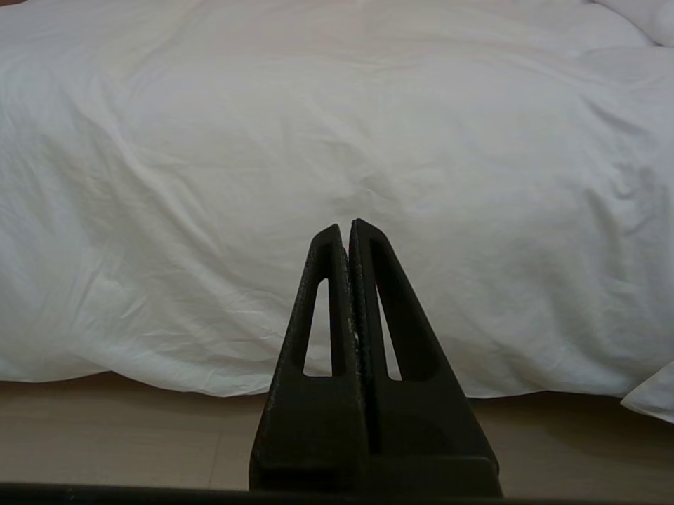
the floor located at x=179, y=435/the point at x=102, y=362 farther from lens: The floor located at x=179, y=435
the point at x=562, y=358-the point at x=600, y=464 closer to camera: The point at x=562, y=358
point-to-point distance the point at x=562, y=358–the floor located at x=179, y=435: 62.2 cm
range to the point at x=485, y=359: 60.2 cm
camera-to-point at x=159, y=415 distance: 81.3 cm
